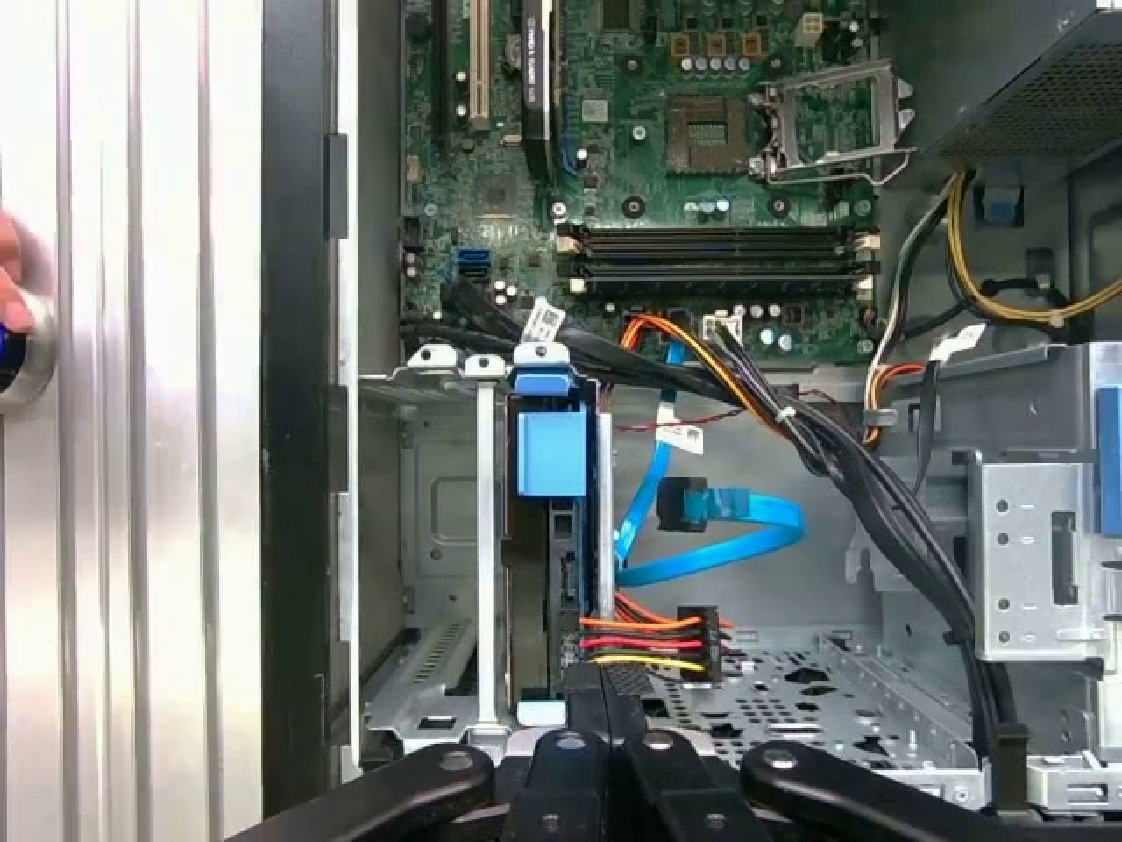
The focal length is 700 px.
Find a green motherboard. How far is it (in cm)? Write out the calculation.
Location: (656, 127)
Edges: (405, 183), (868, 183)
Size in the image = 868 - 405 = 463 px
Actual size ≈ 24.1 cm
Depth = focal length × actual size / size in the image = 700 × 24.1 / 463 = 36.4 cm
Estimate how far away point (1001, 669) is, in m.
0.232
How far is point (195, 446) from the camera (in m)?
0.384
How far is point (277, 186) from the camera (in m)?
0.205
